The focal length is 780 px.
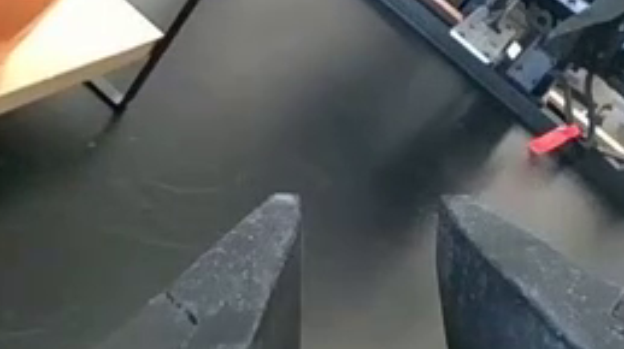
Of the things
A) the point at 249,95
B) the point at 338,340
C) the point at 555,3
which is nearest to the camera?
the point at 338,340

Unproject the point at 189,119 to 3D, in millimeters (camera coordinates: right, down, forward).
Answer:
(-66, -30, 419)

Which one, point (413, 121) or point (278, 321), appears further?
point (413, 121)

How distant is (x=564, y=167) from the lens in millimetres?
725

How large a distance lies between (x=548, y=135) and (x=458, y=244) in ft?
2.199

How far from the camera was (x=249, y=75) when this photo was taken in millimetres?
491

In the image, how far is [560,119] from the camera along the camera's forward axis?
2.504 feet

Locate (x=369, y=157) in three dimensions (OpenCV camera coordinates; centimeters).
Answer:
(3.7, -1.2, 50.4)

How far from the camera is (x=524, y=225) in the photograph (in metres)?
0.570

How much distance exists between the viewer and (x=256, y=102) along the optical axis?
1.553ft

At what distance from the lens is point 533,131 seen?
75.1 cm

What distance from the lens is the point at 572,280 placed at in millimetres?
79

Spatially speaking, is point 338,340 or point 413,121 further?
point 413,121

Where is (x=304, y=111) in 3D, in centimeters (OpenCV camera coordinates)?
(-0.5, -4.1, 49.8)

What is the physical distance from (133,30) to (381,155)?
0.213m

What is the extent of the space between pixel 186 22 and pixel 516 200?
0.281 metres

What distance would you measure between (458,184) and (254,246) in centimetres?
48.2

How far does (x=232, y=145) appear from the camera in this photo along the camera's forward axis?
1.385 feet

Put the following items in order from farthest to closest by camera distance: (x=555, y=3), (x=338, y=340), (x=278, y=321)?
1. (x=555, y=3)
2. (x=338, y=340)
3. (x=278, y=321)

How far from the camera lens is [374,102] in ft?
1.886

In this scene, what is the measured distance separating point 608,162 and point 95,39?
1.877 feet

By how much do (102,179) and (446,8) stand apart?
0.542 meters

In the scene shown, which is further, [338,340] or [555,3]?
[555,3]
